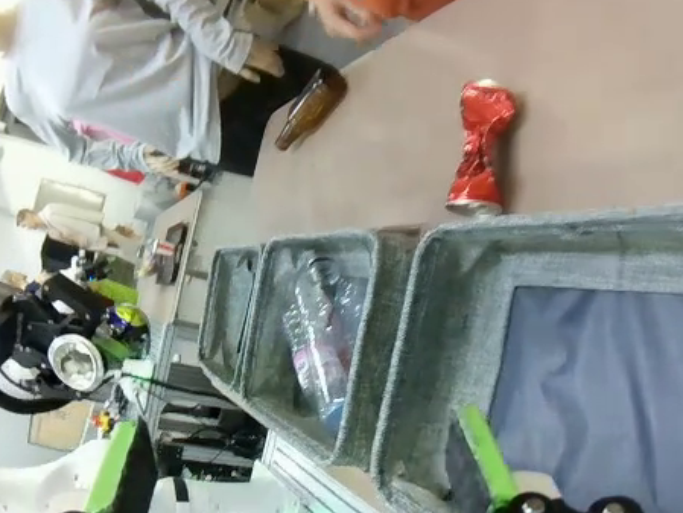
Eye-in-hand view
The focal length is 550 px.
What's the range from the camera to pixel (37, 245)? Answer in cm. 447
How much farther from the camera is pixel (476, 343) than pixel (546, 413)? Answer in cm. 7
Camera distance of pixel (472, 180)? Answer in cm. 47
Estimate the distance between the camera and pixel (57, 302). Answer in cm. 47
